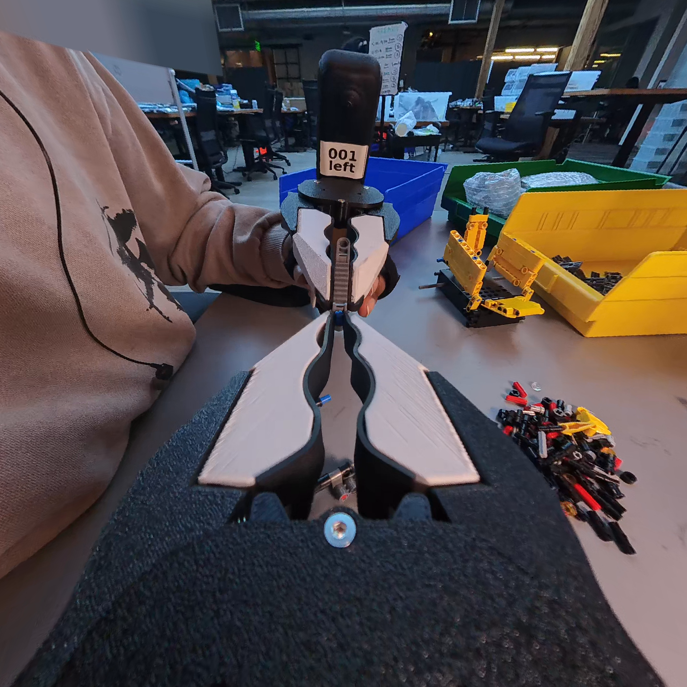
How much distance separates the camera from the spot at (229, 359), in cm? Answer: 29.6 cm
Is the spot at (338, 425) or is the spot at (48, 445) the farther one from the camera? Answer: the spot at (338, 425)
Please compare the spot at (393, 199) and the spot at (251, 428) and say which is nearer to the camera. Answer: the spot at (251, 428)
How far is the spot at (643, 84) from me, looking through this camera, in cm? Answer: 440.2 cm
